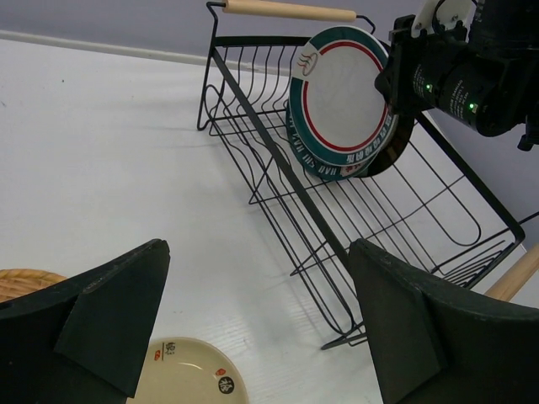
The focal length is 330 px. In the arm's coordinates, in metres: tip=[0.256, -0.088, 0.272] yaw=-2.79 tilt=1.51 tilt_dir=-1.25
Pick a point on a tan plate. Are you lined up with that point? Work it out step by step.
Tan plate: pixel (186, 370)
Spot straight below the gripper: (179, 354)
Error right in the image ≈ 0.010 m
Error up in the image ≈ -0.014 m
Image right, in the arm's axes = (cos(yaw), sin(yaw)) = (cos(-2.79), sin(-2.79)) = (-0.939, -0.344)
Image up, in the arm's axes = (-sin(yaw), cos(yaw)) = (0.344, -0.939)
Move = error right × image right + error up × image up = 0.010 × (-0.939, -0.344) + (-0.014) × (0.344, -0.939) = (-0.014, 0.010) m
Goal = tip + move = (0.256, -0.088) + (-0.014, 0.010) = (0.242, -0.078) m
Length of the move = √((-0.014)² + 0.010²) = 0.017 m
Lined up (within 0.02 m)? 0.017 < 0.02, so yes
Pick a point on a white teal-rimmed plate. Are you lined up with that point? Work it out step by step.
White teal-rimmed plate: pixel (343, 119)
Spot straight below the gripper: (179, 354)
Error right in the image ≈ 0.182 m
Error up in the image ≈ 0.324 m
Image right, in the arm's axes = (cos(yaw), sin(yaw)) = (cos(-2.79), sin(-2.79)) = (-0.939, -0.344)
Image up, in the arm's axes = (-sin(yaw), cos(yaw)) = (0.344, -0.939)
Move = error right × image right + error up × image up = 0.182 × (-0.939, -0.344) + 0.324 × (0.344, -0.939) = (-0.059, -0.367) m
Goal = tip + move = (0.256, -0.088) + (-0.059, -0.367) = (0.197, -0.455) m
Length of the move = √((-0.059)² + (-0.367)²) = 0.372 m
Lined up (within 0.02 m)? 0.372 ≥ 0.02, so no
